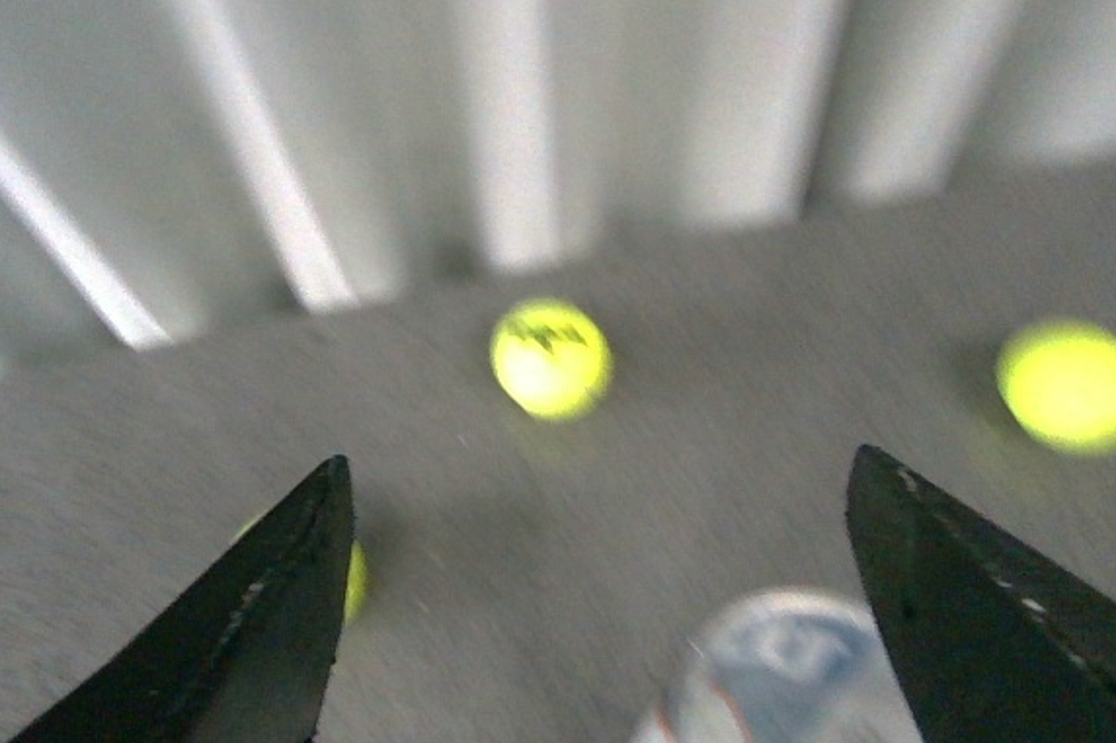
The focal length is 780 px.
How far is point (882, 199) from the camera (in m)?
0.629
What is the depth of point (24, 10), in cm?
37.2
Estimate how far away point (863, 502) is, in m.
0.095
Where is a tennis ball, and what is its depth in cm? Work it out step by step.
Location: (547, 350)
Opposite edges: (512, 397), (589, 320)
Span in the image = √((589 − 512)² + (397 − 320)²) = 109 px
Physical span ≈ 7.0 cm
Depth = focal length × physical span / span in the image = 780 × 7.0 / 109 = 50.1 cm
